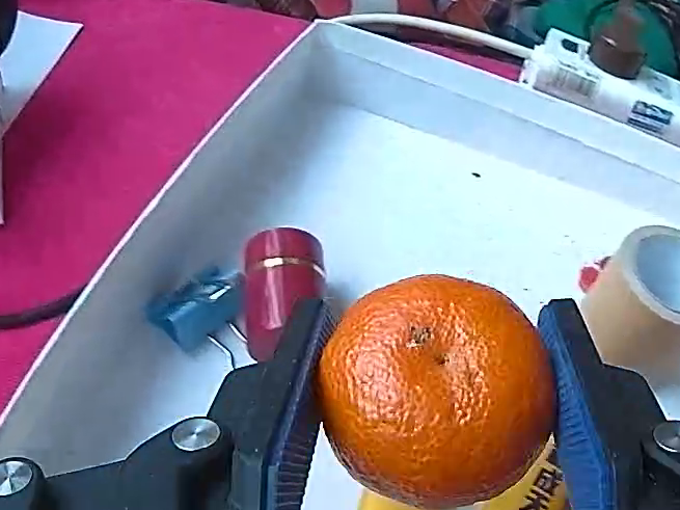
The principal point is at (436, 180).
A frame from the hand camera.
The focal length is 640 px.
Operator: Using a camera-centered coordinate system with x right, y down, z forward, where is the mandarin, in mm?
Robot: (1, 33, 91)
